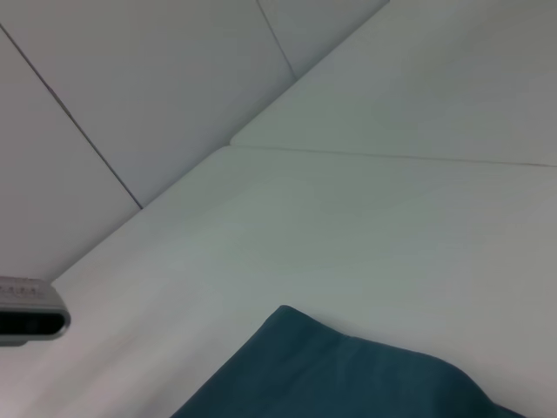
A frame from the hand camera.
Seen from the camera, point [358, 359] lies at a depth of 38.5 cm.
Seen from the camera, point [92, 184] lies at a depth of 83.8 cm.
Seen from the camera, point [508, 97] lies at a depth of 58.0 cm.
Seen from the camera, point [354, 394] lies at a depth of 36.1 cm.
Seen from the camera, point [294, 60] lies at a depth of 102.0 cm.
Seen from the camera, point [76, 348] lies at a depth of 61.4 cm.
